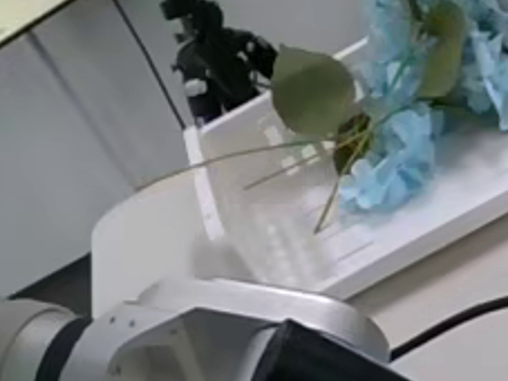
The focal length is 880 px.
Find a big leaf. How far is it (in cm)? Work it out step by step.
Pixel: (309, 93)
Edges: (271, 86), (354, 103)
Size in pixels = √((354 - 271)² + (103 - 86)²) = 85 px
Physical size ≈ 9.0 cm
Depth = focal length × physical size / size in pixels = 880 × 9.0 / 85 = 93.2 cm
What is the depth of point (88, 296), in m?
2.600
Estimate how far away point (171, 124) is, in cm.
254.5
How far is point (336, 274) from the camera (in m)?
0.757
